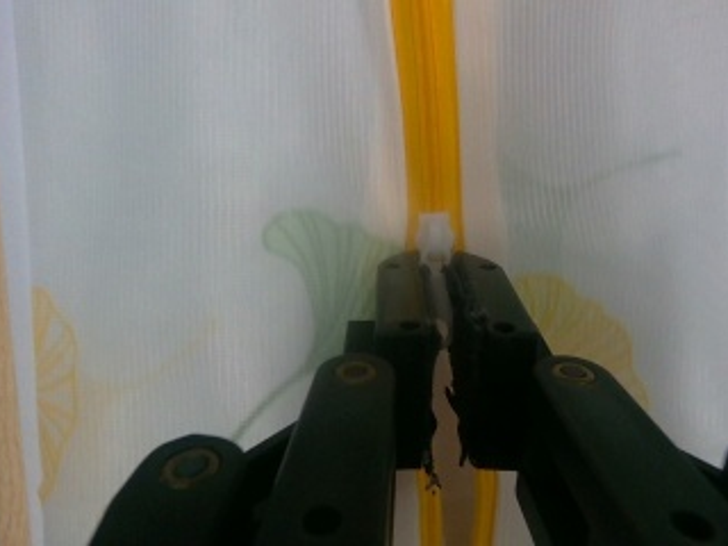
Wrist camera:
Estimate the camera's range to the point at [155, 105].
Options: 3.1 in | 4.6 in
4.6 in

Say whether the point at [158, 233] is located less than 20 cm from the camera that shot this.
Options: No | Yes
Yes

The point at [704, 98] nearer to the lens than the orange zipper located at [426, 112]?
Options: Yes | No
No

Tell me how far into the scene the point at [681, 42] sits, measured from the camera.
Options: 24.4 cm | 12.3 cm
12.3 cm

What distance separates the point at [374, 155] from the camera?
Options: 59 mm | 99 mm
99 mm

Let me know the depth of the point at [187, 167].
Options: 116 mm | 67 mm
116 mm

